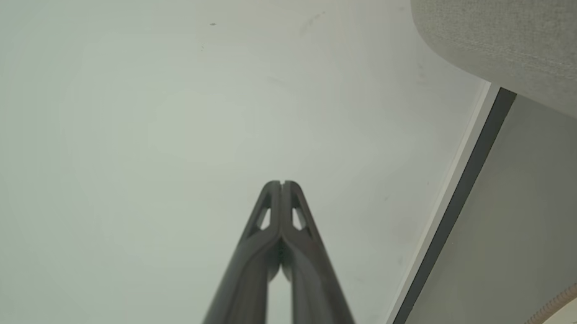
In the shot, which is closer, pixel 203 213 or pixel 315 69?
pixel 315 69

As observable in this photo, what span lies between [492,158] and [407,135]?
7.98 inches

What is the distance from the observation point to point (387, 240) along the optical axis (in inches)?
29.83

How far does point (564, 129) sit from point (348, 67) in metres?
0.379

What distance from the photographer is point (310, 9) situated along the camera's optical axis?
1.673ft

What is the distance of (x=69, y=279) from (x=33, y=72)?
21.65 inches

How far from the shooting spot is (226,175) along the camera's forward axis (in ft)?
2.133

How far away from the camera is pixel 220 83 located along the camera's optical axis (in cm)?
56.0

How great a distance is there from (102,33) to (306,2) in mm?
347

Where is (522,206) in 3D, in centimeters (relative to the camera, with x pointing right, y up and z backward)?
(44.5, -8.5, -56.9)

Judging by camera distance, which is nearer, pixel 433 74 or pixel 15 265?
pixel 433 74

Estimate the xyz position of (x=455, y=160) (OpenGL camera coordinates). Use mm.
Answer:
(362, 3, -659)

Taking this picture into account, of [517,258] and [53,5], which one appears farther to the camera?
[517,258]

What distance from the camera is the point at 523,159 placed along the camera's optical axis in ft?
1.889

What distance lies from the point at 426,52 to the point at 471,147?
0.751 feet

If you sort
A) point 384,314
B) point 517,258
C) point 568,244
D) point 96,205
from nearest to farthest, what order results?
point 568,244
point 517,258
point 96,205
point 384,314

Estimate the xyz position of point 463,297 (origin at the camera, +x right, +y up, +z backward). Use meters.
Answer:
(0.409, -0.318, -0.695)

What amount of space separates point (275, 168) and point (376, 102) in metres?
0.244

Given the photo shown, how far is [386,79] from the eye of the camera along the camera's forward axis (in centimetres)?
57.1

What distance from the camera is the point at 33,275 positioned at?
0.763 meters

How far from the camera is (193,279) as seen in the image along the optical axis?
2.613ft

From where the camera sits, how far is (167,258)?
0.757 metres

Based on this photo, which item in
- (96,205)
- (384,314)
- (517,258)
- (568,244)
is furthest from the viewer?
(384,314)
